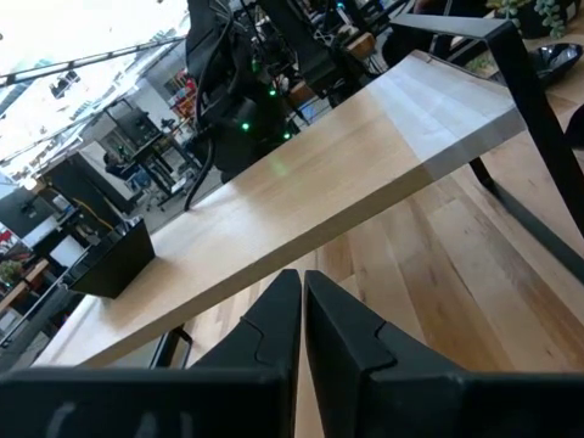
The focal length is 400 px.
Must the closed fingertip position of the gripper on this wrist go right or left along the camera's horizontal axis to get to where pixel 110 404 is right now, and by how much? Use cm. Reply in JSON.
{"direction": "left", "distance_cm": 2.0}

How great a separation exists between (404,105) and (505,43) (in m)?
0.108

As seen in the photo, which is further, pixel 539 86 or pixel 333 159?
pixel 333 159

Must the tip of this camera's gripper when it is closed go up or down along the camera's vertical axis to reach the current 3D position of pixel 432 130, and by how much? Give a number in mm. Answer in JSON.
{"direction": "up", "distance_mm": 68}

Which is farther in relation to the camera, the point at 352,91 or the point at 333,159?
the point at 352,91

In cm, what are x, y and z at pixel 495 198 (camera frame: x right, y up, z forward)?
(19.5, 1.9, 38.7)

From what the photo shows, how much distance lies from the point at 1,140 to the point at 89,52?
989 mm

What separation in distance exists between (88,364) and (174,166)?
3215 millimetres

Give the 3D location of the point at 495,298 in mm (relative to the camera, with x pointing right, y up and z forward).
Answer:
(151, -59, 299)

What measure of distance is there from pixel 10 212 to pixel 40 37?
1397mm

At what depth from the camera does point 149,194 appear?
3.279 m

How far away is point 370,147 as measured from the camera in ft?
0.828

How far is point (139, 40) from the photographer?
322.2 centimetres

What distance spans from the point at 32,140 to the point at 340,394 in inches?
148.11

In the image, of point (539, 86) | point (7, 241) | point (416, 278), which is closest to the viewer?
point (539, 86)

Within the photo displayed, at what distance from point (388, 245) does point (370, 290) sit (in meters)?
0.064

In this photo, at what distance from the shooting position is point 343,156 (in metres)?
0.271

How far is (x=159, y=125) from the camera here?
3.413m

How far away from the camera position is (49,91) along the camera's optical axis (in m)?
3.088

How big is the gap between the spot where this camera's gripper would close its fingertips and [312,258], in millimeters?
408

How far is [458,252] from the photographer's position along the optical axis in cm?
36.2

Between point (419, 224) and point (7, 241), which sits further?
point (7, 241)

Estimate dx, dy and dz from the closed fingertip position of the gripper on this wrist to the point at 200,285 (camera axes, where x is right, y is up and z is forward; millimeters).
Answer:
(-64, -23, 142)

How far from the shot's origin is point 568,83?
46.6 cm

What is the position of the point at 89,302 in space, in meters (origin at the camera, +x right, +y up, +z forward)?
(-0.206, -0.085, 0.387)

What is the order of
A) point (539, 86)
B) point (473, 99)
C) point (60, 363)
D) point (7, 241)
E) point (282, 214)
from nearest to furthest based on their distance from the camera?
point (539, 86) < point (473, 99) < point (282, 214) < point (60, 363) < point (7, 241)

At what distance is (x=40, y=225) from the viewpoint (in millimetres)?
3075
